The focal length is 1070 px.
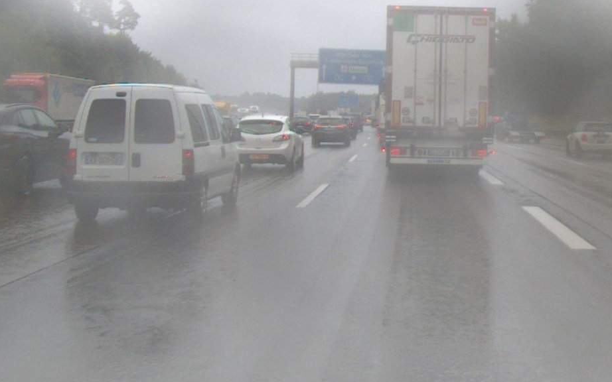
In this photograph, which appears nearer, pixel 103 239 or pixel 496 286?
pixel 103 239

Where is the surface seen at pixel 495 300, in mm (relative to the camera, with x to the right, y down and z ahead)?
(4469, 2482, 25229)

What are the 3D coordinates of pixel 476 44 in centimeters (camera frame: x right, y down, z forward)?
(402, -331, 2495)

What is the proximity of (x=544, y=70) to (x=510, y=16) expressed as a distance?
1463 millimetres

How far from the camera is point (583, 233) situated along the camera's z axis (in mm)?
13790

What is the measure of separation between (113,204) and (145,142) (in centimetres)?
88

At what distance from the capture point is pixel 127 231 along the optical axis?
583 inches

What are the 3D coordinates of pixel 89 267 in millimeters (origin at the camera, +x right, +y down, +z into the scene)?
(-2860, 958, 14898)

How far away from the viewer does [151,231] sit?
14.8 meters

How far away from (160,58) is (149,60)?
0.46ft

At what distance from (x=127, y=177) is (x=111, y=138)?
1.83 feet

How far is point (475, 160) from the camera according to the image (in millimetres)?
25180

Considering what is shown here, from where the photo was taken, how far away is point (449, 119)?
25.2 m

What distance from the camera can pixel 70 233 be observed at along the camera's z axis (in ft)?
48.5

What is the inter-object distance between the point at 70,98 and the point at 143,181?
1404mm

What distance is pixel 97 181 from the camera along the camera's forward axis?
14.9 metres

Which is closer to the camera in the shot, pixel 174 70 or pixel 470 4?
pixel 174 70

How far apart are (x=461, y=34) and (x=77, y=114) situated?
12405mm

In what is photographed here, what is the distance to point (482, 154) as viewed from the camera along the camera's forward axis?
83.2 feet

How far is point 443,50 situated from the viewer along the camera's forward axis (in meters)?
25.0

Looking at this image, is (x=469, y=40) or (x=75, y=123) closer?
(x=75, y=123)
